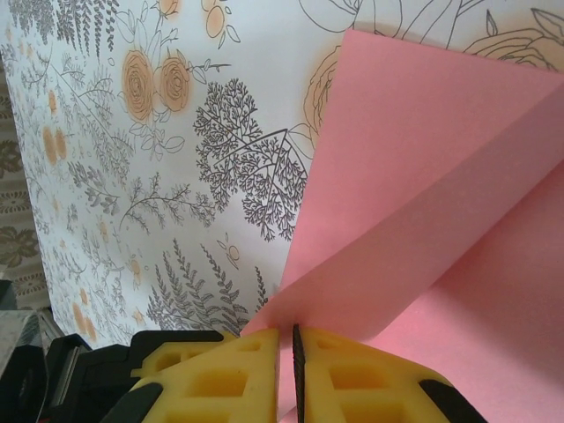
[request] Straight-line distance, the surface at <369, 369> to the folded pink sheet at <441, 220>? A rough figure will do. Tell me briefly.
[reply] That's roughly 4 cm.
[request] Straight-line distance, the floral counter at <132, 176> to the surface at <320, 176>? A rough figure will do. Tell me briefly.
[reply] That's roughly 16 cm.
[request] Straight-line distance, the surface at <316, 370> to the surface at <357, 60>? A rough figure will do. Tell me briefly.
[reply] That's roughly 9 cm.
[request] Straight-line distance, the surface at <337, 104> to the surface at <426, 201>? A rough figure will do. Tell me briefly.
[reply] That's roughly 4 cm.
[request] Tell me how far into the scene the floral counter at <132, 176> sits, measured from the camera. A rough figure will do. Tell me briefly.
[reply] I'd say 23 cm.
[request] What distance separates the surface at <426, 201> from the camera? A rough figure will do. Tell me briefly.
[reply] The camera is 9 cm from the surface at <426, 201>.
